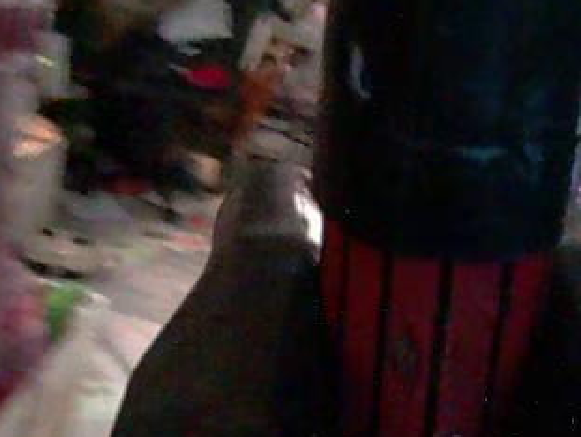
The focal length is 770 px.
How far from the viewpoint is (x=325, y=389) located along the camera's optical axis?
0.07 metres

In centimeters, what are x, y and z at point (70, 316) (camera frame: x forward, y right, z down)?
(111.7, -30.8, 13.5)

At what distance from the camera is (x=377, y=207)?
2.43 inches

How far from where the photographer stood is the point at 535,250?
62mm

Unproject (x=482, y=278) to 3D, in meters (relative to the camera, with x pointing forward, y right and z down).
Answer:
(0.062, 0.016, 0.005)

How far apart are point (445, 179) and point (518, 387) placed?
2.4 centimetres

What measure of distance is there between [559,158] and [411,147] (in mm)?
12

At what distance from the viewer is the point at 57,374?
105.6 cm

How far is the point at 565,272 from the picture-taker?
6.8 cm

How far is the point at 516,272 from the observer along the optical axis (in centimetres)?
6.2

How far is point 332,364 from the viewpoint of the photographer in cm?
6.7

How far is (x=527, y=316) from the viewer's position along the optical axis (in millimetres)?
66

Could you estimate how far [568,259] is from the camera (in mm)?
69

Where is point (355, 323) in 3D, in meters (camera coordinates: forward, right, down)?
(0.066, 0.006, 0.009)
